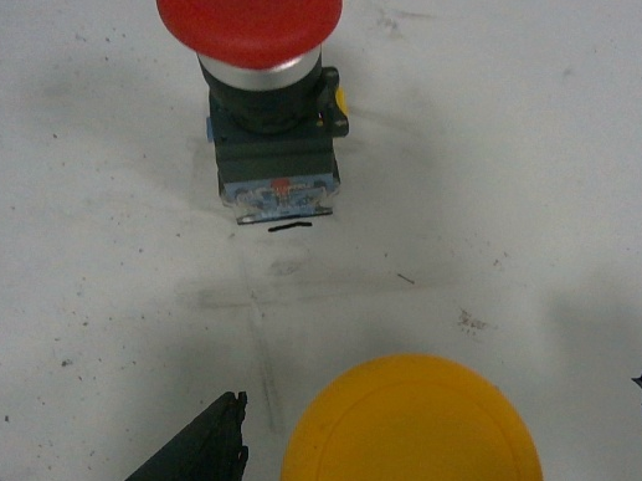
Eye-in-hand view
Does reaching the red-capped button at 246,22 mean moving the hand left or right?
Left.
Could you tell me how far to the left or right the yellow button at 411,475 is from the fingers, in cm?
Left 0.4 cm.
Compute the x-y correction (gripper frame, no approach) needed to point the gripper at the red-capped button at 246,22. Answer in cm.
Left 3.6 cm, up 6.6 cm.
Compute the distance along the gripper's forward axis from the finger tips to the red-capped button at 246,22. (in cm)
3.7 cm.
